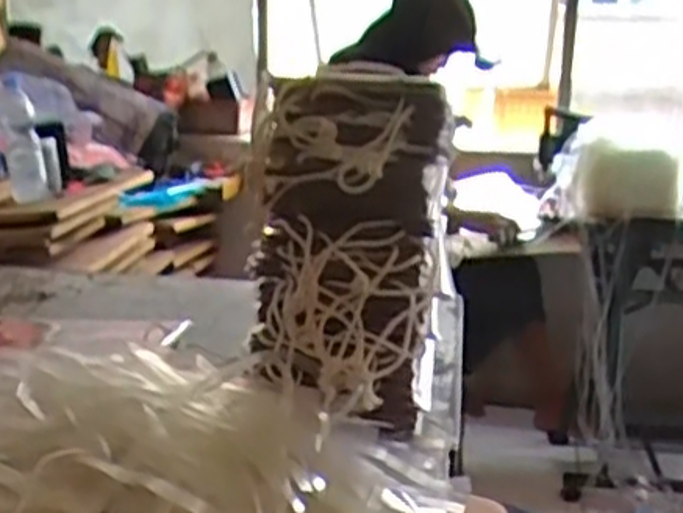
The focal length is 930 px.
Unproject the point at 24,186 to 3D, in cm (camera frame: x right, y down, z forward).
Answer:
(-71.6, -15.7, 208.7)

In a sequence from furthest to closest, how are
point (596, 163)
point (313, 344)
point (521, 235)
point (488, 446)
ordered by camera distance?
point (488, 446)
point (521, 235)
point (596, 163)
point (313, 344)

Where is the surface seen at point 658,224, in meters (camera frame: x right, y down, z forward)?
(0.830, -0.084, 2.432)

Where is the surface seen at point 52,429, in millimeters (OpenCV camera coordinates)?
(-159, 95, 509)

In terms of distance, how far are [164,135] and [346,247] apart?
2362mm

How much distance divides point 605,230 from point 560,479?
0.721 m

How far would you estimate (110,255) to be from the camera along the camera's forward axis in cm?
235.4

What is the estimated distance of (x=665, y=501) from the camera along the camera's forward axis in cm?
245.0

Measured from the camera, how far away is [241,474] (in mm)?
474

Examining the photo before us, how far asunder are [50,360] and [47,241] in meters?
1.451

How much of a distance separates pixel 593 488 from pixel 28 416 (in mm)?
2242

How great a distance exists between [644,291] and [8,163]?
1.636 meters

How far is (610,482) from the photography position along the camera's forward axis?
8.209 feet

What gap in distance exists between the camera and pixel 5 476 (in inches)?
19.31

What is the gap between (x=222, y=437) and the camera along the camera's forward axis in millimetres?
490

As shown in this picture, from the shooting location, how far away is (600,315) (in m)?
2.399

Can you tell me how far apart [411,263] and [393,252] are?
0.021 meters

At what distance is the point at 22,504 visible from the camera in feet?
1.582

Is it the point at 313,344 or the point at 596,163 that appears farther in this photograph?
the point at 596,163

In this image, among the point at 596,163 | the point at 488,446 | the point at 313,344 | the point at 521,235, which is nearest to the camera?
the point at 313,344

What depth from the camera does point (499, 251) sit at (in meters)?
2.337

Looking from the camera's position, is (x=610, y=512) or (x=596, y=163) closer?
(x=596, y=163)

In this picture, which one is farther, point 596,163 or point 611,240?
point 611,240
